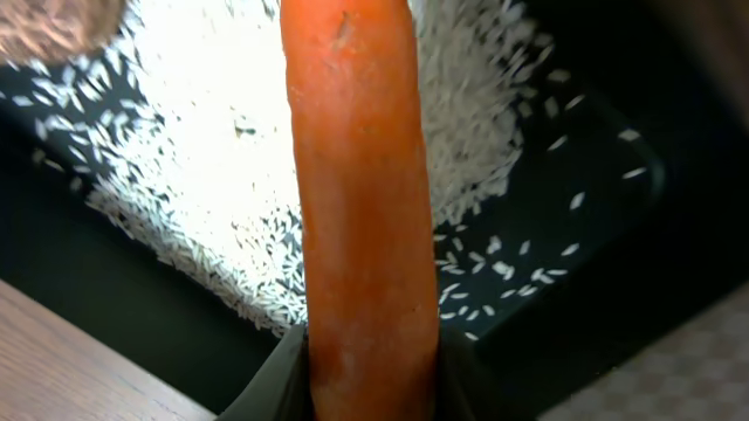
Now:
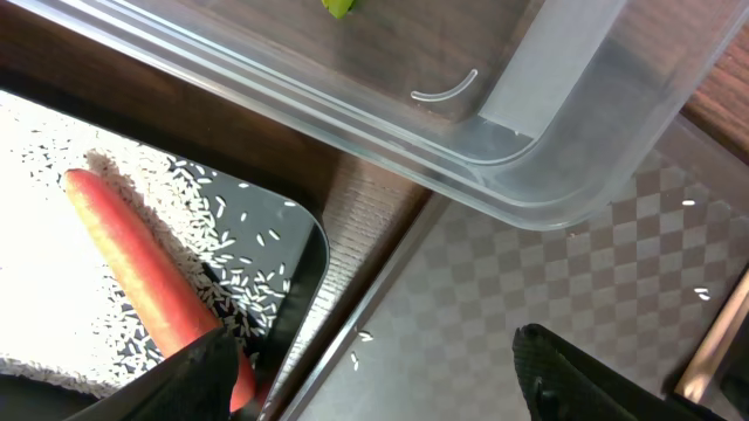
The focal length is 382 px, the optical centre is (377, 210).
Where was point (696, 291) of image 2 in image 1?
out of view
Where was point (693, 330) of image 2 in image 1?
out of view
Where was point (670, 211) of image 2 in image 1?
out of view
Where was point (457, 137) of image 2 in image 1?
out of view
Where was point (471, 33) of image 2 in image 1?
out of view
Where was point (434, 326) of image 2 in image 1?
[687, 374]
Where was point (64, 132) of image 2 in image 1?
out of view
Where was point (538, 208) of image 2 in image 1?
moved
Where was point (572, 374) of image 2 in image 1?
on the gripper
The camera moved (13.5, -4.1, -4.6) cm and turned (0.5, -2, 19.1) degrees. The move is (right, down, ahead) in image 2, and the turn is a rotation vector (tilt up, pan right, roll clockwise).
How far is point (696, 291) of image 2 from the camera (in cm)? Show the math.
Same point in image 1: out of view, so can't triangulate
Estimated depth ≈ 21.6 cm
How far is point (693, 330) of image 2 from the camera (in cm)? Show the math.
Same point in image 1: out of view, so can't triangulate
Estimated depth ≈ 22.5 cm
